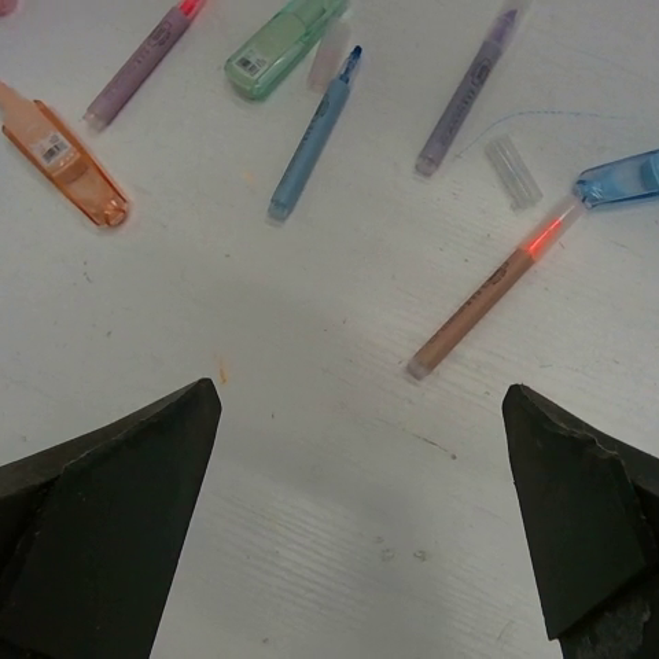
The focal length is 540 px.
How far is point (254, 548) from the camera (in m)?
0.25
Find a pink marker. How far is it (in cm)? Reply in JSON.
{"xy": [169, 30], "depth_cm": 29.4}
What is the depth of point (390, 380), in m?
0.27
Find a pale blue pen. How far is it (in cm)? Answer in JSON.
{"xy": [297, 172], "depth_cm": 27.7}
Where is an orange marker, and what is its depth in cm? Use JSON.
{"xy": [41, 136], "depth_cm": 27.9}
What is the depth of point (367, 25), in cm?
29.9
